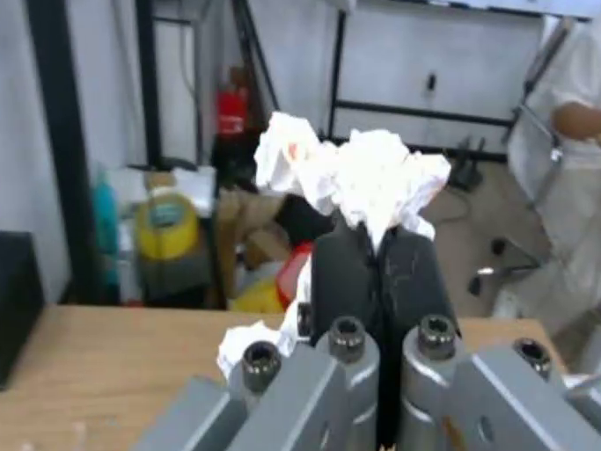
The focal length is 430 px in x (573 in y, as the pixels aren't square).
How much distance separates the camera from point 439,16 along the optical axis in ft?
8.983

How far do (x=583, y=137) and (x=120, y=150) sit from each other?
1523 mm

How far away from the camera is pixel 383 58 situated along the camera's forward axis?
2.830 meters

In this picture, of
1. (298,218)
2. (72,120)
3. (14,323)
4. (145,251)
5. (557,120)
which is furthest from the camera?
(298,218)

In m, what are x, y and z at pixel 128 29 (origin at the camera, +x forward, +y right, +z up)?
(1.157, -0.449, 0.389)

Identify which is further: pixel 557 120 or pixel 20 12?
pixel 557 120

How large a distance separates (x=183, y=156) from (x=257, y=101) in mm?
1033

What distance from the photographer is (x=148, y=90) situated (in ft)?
3.970

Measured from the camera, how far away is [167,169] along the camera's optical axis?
1288mm

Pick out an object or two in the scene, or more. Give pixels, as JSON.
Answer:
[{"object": "crumpled tissue", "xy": [351, 169]}]

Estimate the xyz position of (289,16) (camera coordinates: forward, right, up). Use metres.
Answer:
(2.679, -0.058, 0.981)

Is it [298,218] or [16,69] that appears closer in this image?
[16,69]

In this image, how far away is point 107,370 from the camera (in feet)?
1.841

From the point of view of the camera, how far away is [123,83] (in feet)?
3.824

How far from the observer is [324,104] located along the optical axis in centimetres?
291.7

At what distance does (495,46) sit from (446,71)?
352 millimetres

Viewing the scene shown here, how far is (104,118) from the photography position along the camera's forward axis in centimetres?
105.1

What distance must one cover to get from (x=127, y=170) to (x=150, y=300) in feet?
1.193
